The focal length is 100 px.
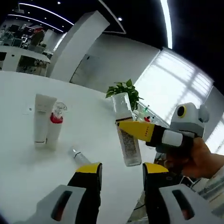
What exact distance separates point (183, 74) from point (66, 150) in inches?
105.37

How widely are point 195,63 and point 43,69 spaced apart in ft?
15.74

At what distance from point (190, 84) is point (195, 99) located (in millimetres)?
372

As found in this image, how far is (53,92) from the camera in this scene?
64.2 centimetres

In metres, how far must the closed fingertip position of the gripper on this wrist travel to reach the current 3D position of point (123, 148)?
0.02

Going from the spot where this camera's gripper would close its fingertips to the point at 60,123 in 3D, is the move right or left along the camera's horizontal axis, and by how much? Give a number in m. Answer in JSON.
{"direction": "left", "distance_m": 0.159}

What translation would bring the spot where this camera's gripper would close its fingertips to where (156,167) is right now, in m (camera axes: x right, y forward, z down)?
(0.037, -0.038, 0.000)

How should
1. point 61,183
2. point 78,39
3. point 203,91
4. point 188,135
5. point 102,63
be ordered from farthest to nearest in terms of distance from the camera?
point 102,63, point 78,39, point 203,91, point 61,183, point 188,135

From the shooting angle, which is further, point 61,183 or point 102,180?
point 102,180

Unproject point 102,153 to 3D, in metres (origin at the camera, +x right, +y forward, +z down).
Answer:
(-0.046, 0.417, 0.188)

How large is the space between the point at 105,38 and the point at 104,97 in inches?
113.19

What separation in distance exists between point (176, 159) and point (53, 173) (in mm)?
321

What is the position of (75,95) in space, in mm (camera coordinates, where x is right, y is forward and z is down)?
(-338, 855, -158)

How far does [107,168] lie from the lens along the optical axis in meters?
0.35

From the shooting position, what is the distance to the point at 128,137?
13.7 centimetres

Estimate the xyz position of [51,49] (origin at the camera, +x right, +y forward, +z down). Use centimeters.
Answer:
(-320.1, 362.3, -324.5)

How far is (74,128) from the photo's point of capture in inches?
18.03

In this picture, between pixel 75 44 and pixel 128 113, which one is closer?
pixel 128 113

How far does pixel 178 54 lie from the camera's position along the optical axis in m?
1.86

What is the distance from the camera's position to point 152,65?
7.277 ft

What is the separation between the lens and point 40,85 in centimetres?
59.4

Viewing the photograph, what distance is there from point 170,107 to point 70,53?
2.80m

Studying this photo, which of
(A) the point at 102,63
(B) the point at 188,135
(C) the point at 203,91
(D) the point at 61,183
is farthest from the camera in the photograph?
(A) the point at 102,63

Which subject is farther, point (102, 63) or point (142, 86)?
point (102, 63)

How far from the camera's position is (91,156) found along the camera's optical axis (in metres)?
0.37

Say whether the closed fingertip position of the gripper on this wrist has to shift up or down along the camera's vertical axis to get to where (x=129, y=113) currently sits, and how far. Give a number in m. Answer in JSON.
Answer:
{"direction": "up", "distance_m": 0.055}

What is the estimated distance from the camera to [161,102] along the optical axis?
82.93 inches
